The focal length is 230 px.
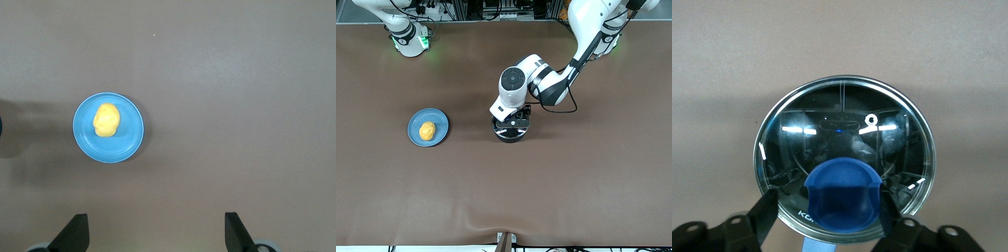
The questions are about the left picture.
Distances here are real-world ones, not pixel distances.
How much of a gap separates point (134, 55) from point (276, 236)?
26.72 inches

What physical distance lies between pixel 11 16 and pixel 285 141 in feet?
2.724

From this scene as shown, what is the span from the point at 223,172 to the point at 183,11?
1.497 ft

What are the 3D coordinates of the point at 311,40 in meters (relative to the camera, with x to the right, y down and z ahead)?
(0.382, -0.229, 0.609)

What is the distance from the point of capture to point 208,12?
24.10 inches

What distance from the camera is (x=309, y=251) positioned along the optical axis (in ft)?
2.266

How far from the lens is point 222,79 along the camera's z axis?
0.634 metres

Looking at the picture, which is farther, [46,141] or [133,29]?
[46,141]

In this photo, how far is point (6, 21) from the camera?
2.096ft

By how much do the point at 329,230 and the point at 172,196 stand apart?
491 millimetres

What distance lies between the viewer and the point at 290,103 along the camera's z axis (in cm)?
63.4

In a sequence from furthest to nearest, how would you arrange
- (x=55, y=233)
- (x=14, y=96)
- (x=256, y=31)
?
(x=55, y=233) → (x=14, y=96) → (x=256, y=31)

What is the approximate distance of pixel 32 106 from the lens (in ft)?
2.192

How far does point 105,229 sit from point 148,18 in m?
0.630

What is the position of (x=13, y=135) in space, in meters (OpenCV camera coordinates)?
(-0.454, 0.030, 0.682)

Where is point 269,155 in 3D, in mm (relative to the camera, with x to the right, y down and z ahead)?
(291, 86, 656)

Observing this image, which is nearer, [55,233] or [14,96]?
[14,96]

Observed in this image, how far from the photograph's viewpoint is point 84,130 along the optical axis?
26.20 inches

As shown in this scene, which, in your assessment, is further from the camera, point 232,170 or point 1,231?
point 1,231

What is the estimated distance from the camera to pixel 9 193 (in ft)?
2.319

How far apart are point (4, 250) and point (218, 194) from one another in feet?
2.304

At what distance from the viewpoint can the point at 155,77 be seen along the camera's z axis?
64.1 cm

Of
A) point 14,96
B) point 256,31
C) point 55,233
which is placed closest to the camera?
point 256,31
